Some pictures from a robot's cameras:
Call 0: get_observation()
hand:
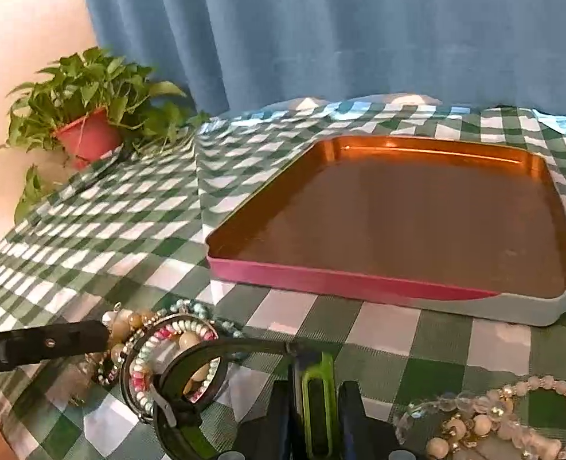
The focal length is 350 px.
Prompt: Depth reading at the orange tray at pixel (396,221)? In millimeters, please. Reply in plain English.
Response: The orange tray at pixel (396,221) appears at a camera distance of 256 mm.

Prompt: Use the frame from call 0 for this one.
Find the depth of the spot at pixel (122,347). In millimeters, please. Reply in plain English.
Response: Relative to the camera, the spot at pixel (122,347) sits at a depth of 182 mm.

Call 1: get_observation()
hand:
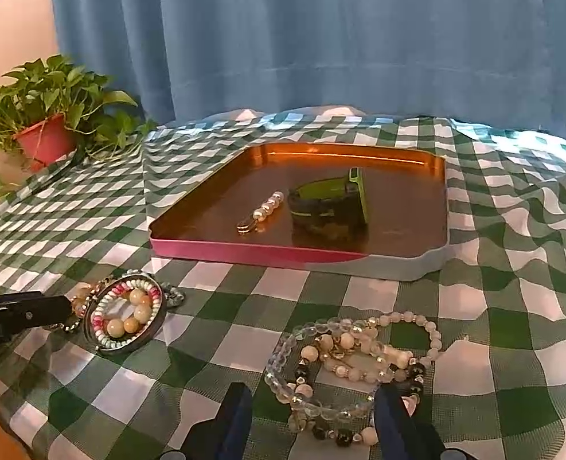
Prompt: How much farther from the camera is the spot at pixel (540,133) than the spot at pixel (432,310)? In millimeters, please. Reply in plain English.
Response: The spot at pixel (540,133) sits deeper in the scene than the spot at pixel (432,310), by 270 mm.

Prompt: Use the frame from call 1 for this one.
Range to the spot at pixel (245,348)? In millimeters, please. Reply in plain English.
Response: Measured from the camera, the spot at pixel (245,348) is 184 mm away.

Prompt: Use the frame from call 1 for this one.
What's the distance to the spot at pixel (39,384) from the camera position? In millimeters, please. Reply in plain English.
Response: From the lens, the spot at pixel (39,384) is about 174 mm away.

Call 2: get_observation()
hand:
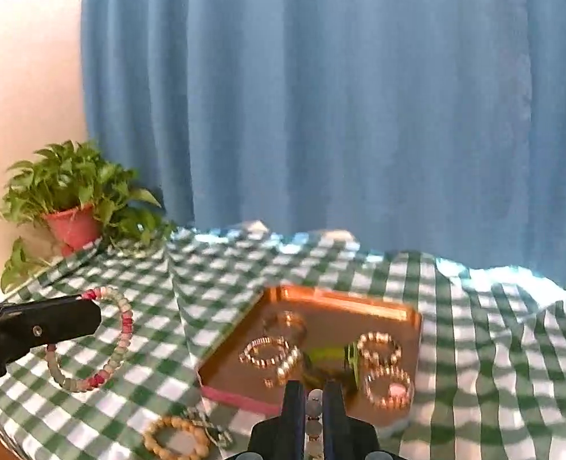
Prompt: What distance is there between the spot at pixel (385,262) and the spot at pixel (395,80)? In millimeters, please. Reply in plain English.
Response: A straight line from the spot at pixel (385,262) to the spot at pixel (395,80) would be 345 mm long.

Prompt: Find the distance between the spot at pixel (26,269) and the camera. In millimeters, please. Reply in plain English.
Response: The picture puts the spot at pixel (26,269) at a depth of 718 mm.

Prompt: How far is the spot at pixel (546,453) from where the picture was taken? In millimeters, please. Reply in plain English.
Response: The picture puts the spot at pixel (546,453) at a depth of 223 mm.

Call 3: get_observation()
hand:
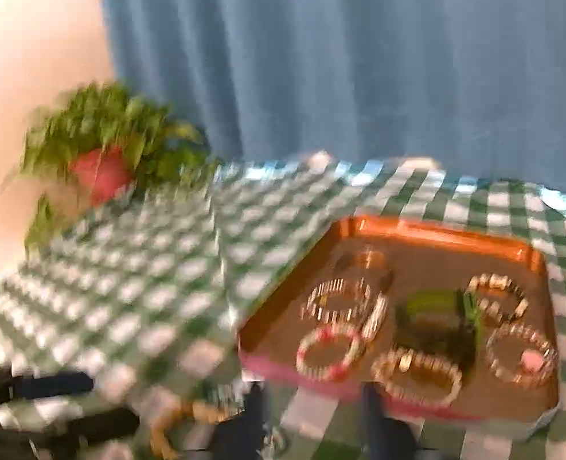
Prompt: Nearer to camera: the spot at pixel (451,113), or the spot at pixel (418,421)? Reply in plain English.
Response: Out of the spot at pixel (451,113) and the spot at pixel (418,421), closest to the camera is the spot at pixel (418,421).

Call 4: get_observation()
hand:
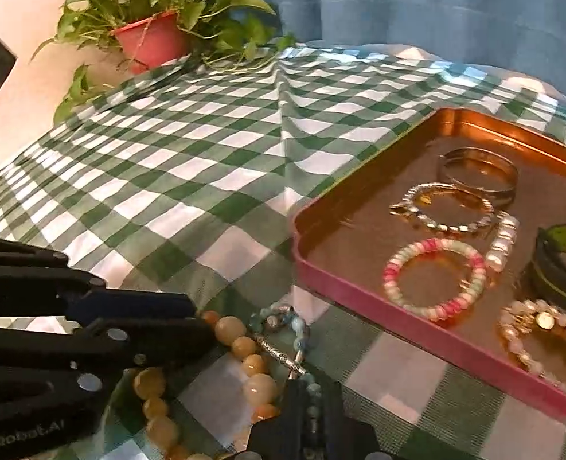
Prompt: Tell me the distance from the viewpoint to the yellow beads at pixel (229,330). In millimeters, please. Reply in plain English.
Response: From where the picture was taken, the yellow beads at pixel (229,330) are about 143 mm away.

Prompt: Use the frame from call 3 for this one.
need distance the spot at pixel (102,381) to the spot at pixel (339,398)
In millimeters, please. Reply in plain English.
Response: Measured in 3D, the distance from the spot at pixel (102,381) to the spot at pixel (339,398) is 211 mm.

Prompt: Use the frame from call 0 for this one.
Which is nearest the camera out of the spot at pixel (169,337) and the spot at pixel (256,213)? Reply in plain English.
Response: Of the spot at pixel (169,337) and the spot at pixel (256,213), the one in front from the camera's view is the spot at pixel (169,337).

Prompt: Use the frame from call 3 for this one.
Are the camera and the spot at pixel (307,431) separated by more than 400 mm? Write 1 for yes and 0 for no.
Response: 0

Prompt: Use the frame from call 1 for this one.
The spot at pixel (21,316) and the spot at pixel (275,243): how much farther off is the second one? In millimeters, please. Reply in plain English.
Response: Along the optical axis, the spot at pixel (275,243) is offset behind the spot at pixel (21,316) by 113 mm.

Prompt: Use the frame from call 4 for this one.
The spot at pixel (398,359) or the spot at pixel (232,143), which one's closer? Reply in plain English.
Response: Measured from the camera, the closer of the spot at pixel (232,143) and the spot at pixel (398,359) is the spot at pixel (398,359).

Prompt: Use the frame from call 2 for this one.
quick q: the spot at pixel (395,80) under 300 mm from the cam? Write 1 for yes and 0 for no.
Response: 0

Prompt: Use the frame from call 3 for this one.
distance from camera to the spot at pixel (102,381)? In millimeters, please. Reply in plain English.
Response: The depth of the spot at pixel (102,381) is 267 mm.

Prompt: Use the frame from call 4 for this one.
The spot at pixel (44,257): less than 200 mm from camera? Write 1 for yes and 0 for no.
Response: 1

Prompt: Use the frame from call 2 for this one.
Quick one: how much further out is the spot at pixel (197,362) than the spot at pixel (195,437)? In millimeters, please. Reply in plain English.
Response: Measured from the camera, the spot at pixel (197,362) sits behind the spot at pixel (195,437) by 119 mm.

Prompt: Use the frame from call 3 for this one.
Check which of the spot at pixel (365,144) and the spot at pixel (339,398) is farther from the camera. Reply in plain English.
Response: Checking the spot at pixel (365,144) against the spot at pixel (339,398), the farther from the camera turns out to be the spot at pixel (365,144).

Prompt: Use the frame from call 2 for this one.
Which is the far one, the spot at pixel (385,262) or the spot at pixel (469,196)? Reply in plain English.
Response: Of the spot at pixel (385,262) and the spot at pixel (469,196), the more remote from the camera is the spot at pixel (385,262).

